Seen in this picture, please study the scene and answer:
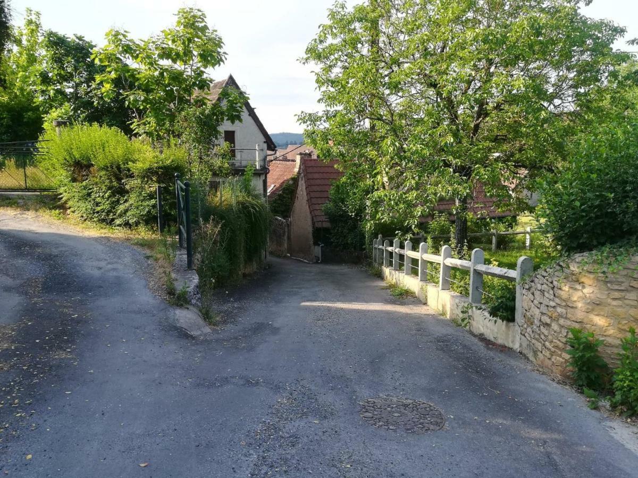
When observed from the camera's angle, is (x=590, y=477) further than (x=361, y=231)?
No

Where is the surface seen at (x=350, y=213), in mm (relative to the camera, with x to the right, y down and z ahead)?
(1060, -864, 15664)

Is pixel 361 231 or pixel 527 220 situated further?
pixel 527 220

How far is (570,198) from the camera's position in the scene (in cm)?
532

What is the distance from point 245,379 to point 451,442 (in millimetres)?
2323

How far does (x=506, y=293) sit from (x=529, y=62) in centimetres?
670

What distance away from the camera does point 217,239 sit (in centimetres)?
1075

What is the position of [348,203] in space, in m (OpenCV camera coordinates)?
(0.93, -1.13, 14.67)

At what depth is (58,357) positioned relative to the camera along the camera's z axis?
527 centimetres

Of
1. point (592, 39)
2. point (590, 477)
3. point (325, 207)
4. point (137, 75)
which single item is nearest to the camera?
point (590, 477)

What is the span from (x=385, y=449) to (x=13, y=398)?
3.42 m

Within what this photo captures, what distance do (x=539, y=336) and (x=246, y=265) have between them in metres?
9.25

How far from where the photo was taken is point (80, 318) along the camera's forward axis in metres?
6.48

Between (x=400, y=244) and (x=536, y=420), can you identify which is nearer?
(x=536, y=420)

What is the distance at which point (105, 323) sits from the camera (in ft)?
21.0

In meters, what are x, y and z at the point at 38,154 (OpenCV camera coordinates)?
(-9.05, -2.72, 15.08)

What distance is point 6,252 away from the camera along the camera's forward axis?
942cm

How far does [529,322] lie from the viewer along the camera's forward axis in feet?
20.2

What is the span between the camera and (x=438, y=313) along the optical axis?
927 cm

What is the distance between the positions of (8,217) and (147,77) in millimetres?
5478

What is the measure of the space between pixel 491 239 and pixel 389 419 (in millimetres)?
17463

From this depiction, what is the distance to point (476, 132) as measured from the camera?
12.0 m

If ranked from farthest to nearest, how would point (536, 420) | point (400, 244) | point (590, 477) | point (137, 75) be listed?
point (400, 244)
point (137, 75)
point (536, 420)
point (590, 477)
